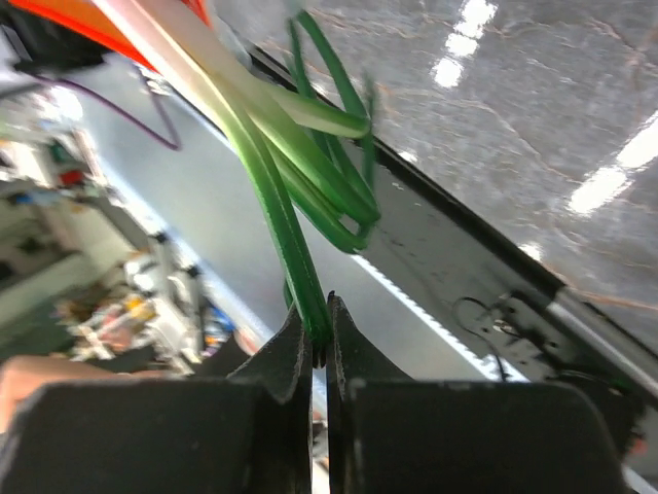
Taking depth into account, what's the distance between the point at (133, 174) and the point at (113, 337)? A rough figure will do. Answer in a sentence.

That's roughly 112 inches.

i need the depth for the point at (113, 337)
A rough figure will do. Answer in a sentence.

I'd estimate 125 inches.

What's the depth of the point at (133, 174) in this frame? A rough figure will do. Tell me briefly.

Approximately 31 inches.

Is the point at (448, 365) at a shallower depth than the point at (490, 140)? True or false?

False.

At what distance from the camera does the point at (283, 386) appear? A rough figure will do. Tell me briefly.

3 inches.

